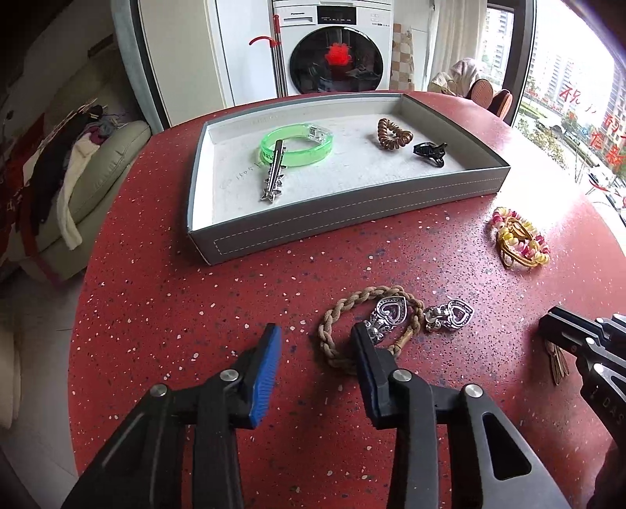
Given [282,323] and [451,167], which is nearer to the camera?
[282,323]

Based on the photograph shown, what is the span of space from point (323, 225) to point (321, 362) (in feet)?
0.289

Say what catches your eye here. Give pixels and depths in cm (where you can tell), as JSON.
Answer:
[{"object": "brown spiral hair tie", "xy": [393, 132]}, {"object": "grey tray", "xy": [352, 211], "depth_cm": 15.8}, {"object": "silver heart charm", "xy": [387, 313], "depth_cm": 13.0}, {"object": "silver hair clip", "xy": [273, 172], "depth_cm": 19.0}, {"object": "green bangle", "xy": [297, 155]}, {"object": "braided rope bracelet", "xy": [352, 313]}]

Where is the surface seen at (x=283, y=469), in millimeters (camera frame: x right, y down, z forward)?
(-16, 101, 89)

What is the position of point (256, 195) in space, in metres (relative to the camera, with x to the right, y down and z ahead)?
(-0.049, -0.060, 0.193)

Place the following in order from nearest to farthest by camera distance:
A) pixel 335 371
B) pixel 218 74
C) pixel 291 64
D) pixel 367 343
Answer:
pixel 367 343 < pixel 335 371 < pixel 218 74 < pixel 291 64

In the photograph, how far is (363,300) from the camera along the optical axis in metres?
0.137

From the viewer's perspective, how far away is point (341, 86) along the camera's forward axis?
1.004m

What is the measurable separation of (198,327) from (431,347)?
0.139 meters

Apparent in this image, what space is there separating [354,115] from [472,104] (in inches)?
15.69

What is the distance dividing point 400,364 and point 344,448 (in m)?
0.054

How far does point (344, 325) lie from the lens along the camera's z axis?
0.433ft

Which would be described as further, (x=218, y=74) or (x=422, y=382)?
(x=218, y=74)

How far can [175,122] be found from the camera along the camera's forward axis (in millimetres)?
759

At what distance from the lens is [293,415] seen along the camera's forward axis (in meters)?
0.106

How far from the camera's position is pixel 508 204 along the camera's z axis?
18.8cm

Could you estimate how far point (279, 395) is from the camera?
11.2 cm

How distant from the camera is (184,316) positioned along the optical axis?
139 mm
